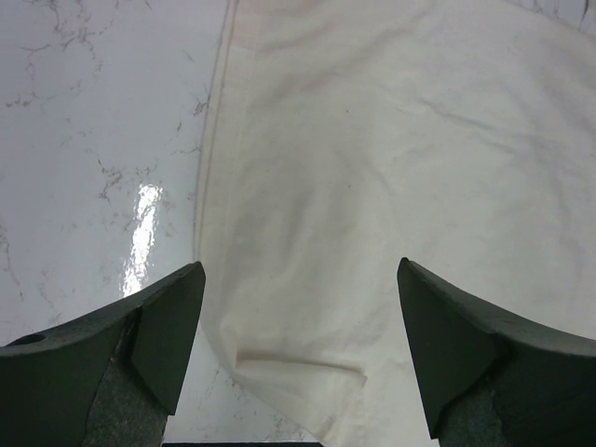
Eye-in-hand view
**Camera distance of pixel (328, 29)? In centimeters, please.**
roughly 31.0 centimeters

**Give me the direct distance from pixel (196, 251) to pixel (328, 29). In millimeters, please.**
roughly 218 millimeters

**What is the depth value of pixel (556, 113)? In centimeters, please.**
roughly 38.6 centimeters

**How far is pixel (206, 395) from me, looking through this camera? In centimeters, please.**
roughly 30.6 centimeters

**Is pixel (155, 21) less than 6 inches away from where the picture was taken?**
no

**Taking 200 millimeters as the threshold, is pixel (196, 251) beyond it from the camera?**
yes

